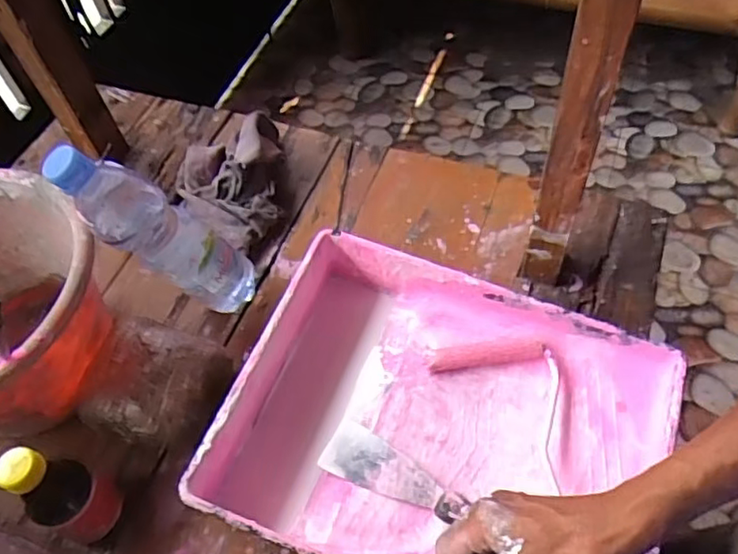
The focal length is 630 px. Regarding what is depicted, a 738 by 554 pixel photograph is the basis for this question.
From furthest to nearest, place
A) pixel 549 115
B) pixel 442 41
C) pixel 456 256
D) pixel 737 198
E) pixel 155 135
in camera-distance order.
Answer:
pixel 442 41 → pixel 549 115 → pixel 737 198 → pixel 155 135 → pixel 456 256

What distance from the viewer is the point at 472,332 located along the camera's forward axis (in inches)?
23.97

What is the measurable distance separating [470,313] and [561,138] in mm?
193

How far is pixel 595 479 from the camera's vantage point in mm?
533

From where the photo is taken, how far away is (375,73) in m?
1.968

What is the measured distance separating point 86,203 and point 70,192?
16 millimetres

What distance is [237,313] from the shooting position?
0.665 m

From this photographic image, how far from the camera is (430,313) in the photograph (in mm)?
621

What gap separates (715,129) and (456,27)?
0.826m

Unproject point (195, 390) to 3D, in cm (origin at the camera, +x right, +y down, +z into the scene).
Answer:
(-15.5, 10.1, 55.8)

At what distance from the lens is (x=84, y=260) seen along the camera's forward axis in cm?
52.3

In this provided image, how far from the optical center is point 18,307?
0.680m

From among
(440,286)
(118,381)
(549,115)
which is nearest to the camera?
(118,381)

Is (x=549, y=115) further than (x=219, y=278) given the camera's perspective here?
Yes

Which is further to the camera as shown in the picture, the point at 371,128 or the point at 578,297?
the point at 371,128

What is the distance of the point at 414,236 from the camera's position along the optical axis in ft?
2.337

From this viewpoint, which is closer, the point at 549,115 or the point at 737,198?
the point at 737,198

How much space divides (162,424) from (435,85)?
161.5cm

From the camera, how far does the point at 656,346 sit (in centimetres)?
55.8

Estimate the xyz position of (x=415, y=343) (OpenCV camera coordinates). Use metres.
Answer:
(0.045, 0.064, 0.605)

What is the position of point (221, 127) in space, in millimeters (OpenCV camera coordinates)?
(-197, -200, 834)

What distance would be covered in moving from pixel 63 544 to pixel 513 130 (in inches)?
62.02

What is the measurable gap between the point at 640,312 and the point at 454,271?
0.209 meters
